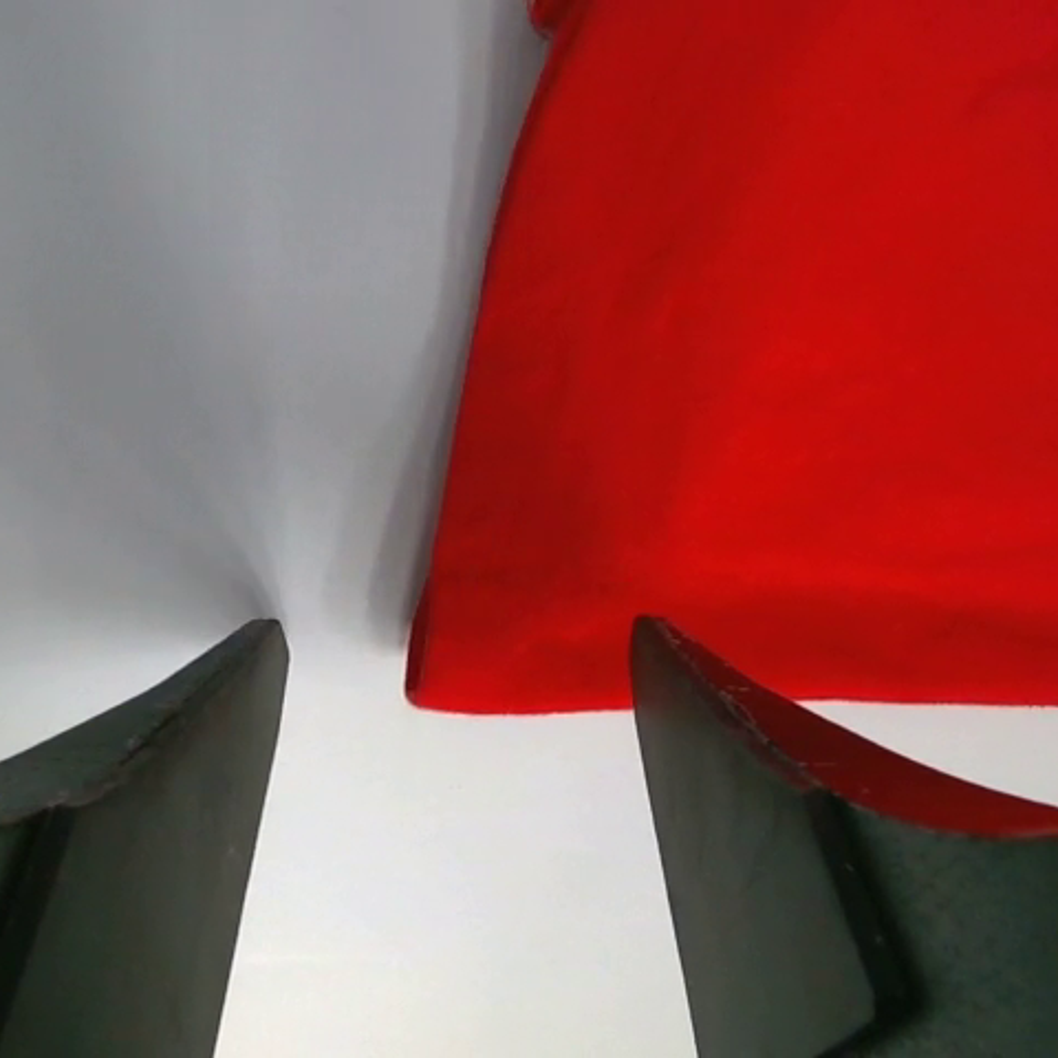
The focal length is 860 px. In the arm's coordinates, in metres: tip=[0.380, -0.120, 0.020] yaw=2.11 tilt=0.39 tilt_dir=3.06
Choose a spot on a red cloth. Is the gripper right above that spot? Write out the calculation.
Red cloth: at (812, 402)
Going straight down, the gripper lands at: (446, 620)
Gap right in the image ≈ 0.066 m
Gap up in the image ≈ 0.035 m
Image right, in the arm's axes = (cos(yaw), sin(yaw)) = (cos(2.11), sin(2.11)) = (-0.513, 0.858)
Image up, in the arm's axes = (-sin(yaw), cos(yaw)) = (-0.858, -0.513)
Move = gap right × image right + gap up × image up = 0.066 × (-0.513, 0.858) + 0.035 × (-0.858, -0.513) = (-0.064, 0.039) m
Goal = tip + move = (0.380, -0.120) + (-0.064, 0.039) = (0.316, -0.081) m
Distance to move = √((-0.064)² + 0.039²) = 0.075 m
Lined up (within 0.02 m)? 0.075 ≥ 0.02, so no
